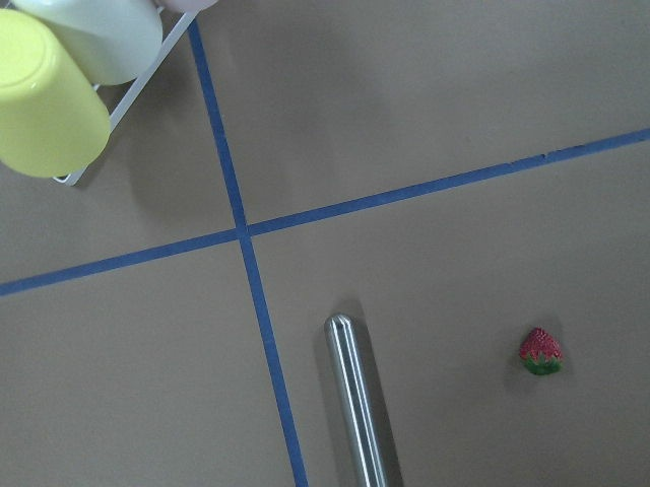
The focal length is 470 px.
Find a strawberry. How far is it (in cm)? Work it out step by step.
Position in the image: (540, 352)
Edge pixels: (527, 368), (555, 340)
Apparent size = sqrt((555 - 527)^2 + (368 - 340)^2) = 40 px
Actual size ≈ 3.1 cm
Distance = focal length * actual size / apparent size = 470 * 3.1 / 40 = 36.4 cm
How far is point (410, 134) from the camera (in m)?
0.40
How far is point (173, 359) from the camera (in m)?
0.39
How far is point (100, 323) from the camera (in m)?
0.39
